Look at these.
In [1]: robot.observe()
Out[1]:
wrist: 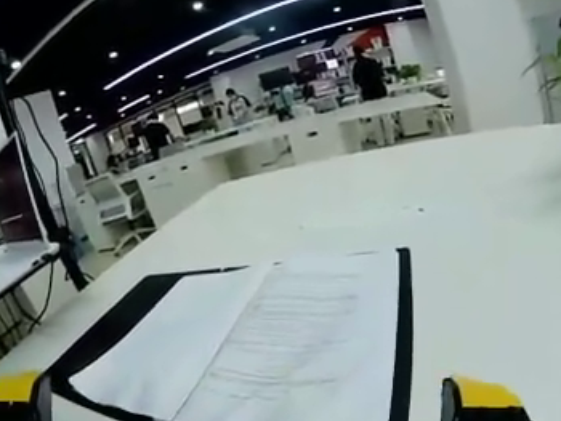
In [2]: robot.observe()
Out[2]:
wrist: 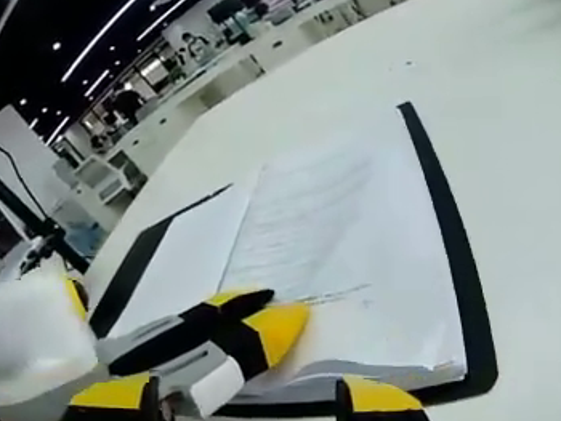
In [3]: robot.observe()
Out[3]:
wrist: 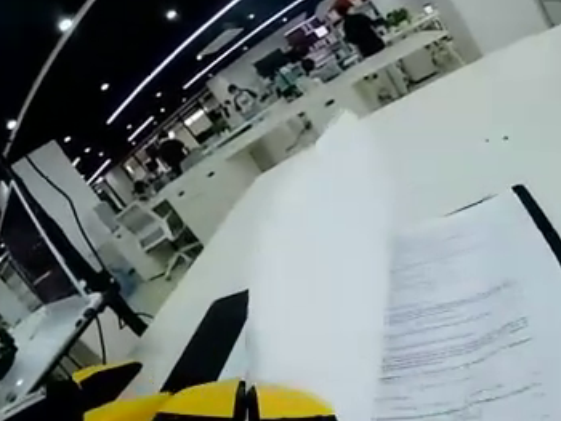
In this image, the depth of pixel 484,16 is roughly 190.1 cm.
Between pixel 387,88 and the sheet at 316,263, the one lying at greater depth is pixel 387,88.
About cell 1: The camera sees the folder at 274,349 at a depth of 31.9 cm.
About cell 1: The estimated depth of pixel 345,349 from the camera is 29.1 cm.
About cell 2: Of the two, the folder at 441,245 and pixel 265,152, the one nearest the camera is the folder at 441,245.
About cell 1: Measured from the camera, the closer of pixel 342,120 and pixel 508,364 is pixel 508,364.
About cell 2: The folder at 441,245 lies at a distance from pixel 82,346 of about 19.5 cm.
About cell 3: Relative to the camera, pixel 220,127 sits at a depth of 534.8 cm.
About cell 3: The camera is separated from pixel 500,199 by 31.3 cm.
